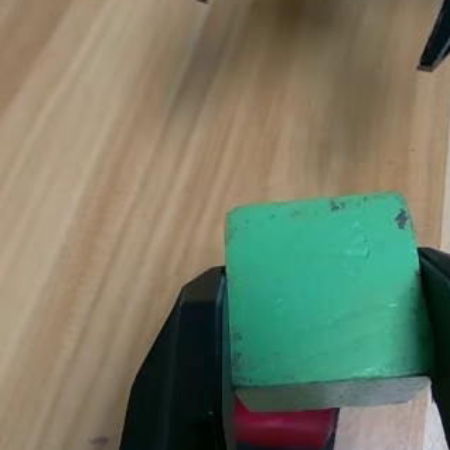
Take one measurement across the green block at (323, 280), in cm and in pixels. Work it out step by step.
Physical size ≈ 4.9 cm
Opposite edges: (317, 199), (334, 408)
Size in the image = √((334 − 317)² + (408 − 199)²) = 210 px
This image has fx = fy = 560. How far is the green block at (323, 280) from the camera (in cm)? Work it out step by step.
Distance from the camera = focal length × physical size ÷ size in the image = 560 × 4.9 ÷ 210 = 13.1 cm
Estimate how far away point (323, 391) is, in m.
0.12
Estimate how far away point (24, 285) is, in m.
0.24
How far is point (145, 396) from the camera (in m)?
0.09
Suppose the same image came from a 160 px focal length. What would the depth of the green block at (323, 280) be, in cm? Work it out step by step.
Distance from the camera = focal length × physical size ÷ size in the image = 160 × 4.9 ÷ 210 = 3.7 cm
